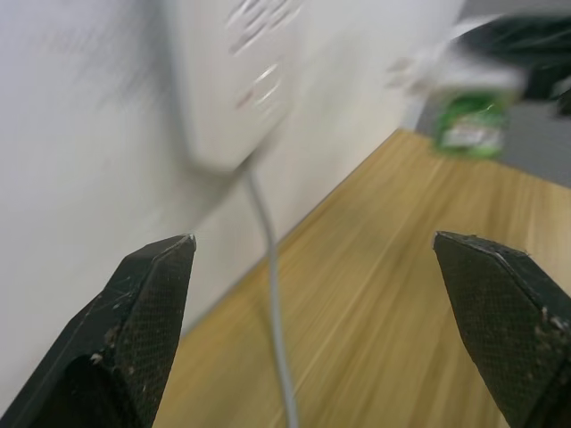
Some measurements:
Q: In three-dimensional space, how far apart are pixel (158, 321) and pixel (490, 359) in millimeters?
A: Best guess: 72 mm.
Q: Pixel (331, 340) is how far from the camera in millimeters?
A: The depth is 319 mm.
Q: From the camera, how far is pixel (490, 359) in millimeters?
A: It's 76 mm away.
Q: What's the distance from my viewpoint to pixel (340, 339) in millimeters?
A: 320 mm, roughly.
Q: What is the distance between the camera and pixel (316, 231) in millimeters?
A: The depth is 413 mm.
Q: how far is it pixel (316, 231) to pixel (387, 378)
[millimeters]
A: Around 173 mm, point to point.
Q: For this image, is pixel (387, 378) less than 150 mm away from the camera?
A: No
